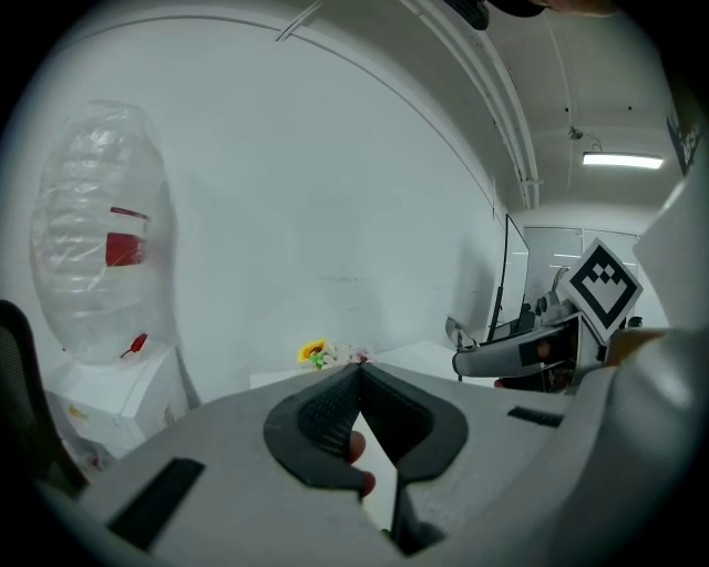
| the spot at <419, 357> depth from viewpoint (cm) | 70.8 |
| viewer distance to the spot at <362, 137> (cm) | 57.9 |
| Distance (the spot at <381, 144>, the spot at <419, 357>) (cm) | 99.7 |
